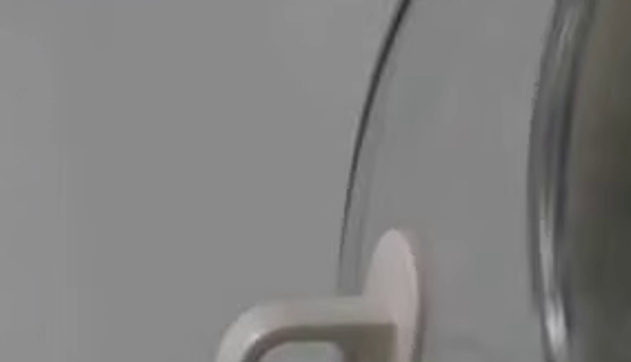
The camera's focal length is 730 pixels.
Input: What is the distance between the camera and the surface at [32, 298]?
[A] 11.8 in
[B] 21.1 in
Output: B
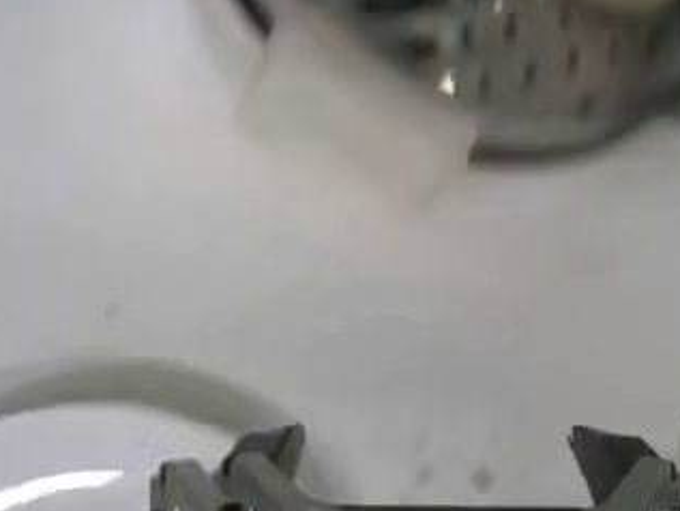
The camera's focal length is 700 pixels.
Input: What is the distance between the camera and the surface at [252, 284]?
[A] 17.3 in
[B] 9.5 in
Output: A
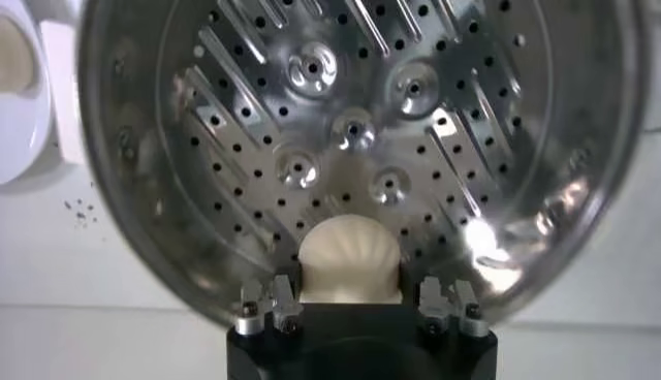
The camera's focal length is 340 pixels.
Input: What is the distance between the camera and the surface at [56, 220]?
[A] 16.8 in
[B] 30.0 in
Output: A
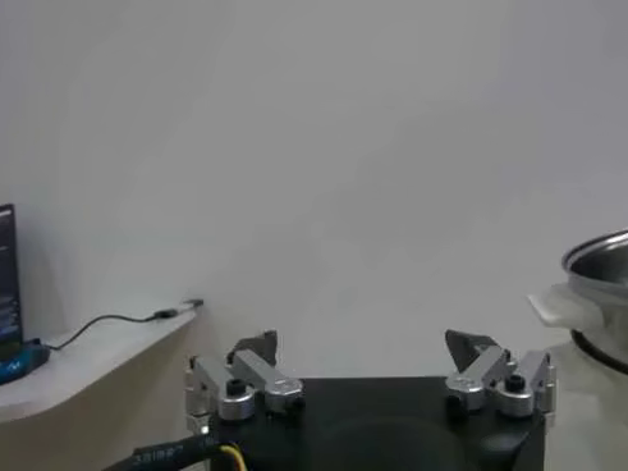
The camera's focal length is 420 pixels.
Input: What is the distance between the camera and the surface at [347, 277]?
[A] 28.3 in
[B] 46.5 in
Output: A
